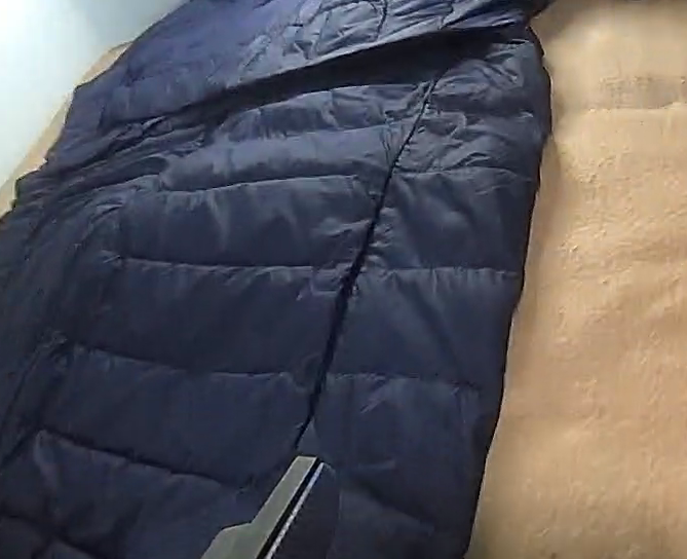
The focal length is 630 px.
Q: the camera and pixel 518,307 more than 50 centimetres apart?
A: no
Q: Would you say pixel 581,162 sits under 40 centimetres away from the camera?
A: yes
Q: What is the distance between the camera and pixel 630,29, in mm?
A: 337 millimetres from the camera.
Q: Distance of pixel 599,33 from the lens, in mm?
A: Its depth is about 348 millimetres.
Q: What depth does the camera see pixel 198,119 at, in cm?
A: That's 49.3 centimetres.
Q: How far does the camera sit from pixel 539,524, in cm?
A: About 19.5 centimetres from the camera.
